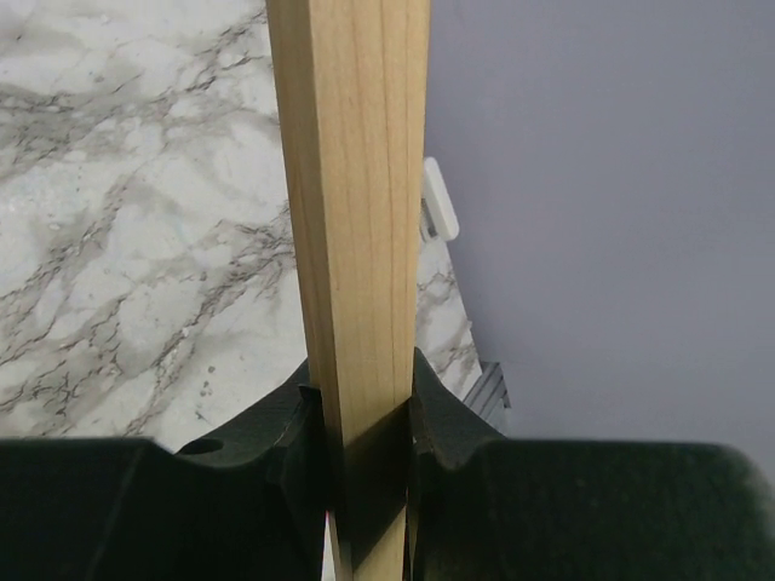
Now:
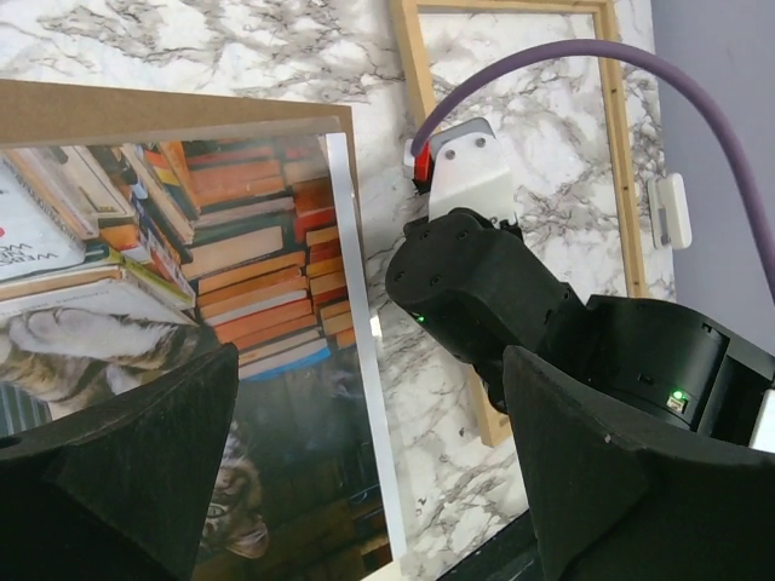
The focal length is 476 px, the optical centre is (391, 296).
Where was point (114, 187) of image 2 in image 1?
out of view
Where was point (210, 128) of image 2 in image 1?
out of view
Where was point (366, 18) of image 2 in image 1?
out of view
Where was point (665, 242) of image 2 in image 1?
[433, 234]
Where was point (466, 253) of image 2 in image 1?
moved
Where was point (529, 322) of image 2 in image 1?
moved
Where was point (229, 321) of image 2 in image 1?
out of view
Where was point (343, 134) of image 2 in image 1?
out of view
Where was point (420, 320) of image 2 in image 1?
moved
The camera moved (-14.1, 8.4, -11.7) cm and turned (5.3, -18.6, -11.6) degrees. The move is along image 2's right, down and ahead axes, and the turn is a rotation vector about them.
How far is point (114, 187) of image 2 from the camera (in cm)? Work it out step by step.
In image 1: out of view, so can't triangulate
Estimated depth ≈ 30.7 cm
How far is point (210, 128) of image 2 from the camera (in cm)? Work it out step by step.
In image 1: out of view, so can't triangulate
Estimated depth ≈ 33.6 cm
